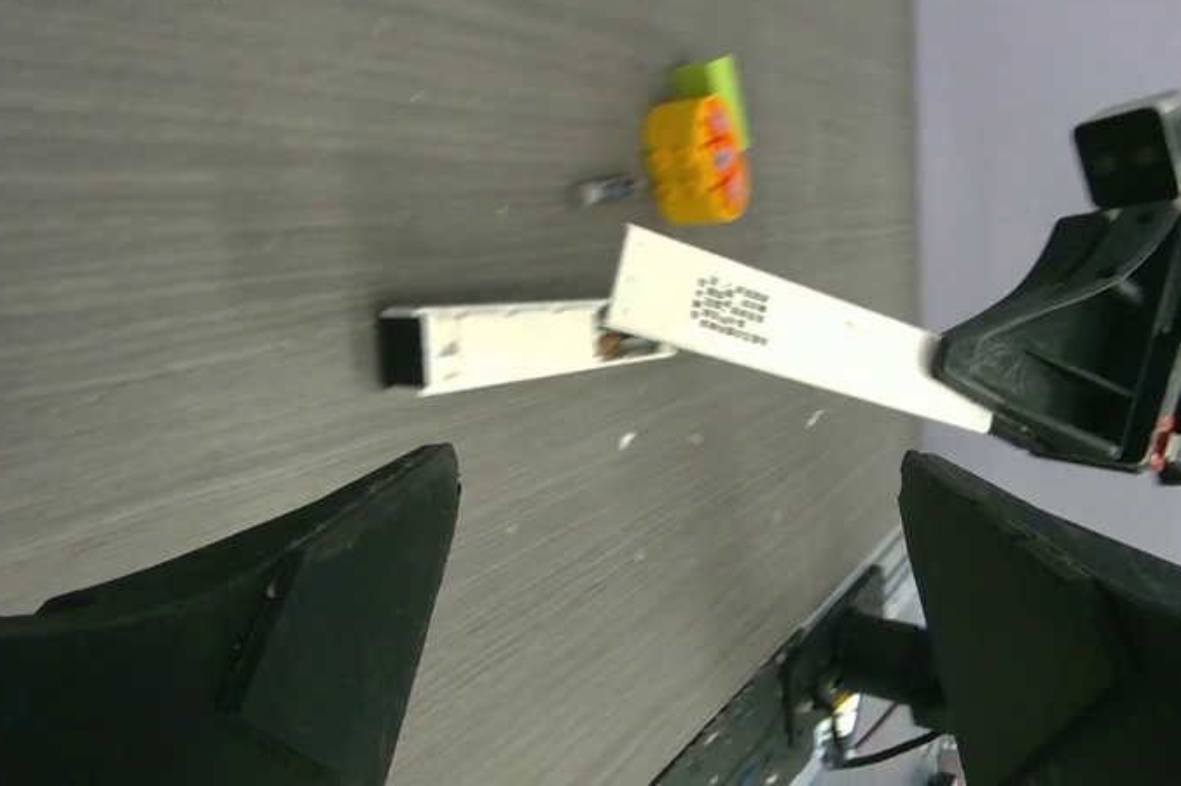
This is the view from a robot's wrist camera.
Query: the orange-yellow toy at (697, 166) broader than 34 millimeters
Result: yep
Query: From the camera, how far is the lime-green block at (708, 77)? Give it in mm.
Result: 391 millimeters
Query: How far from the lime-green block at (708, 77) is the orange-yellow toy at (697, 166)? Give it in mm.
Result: 55 millimeters
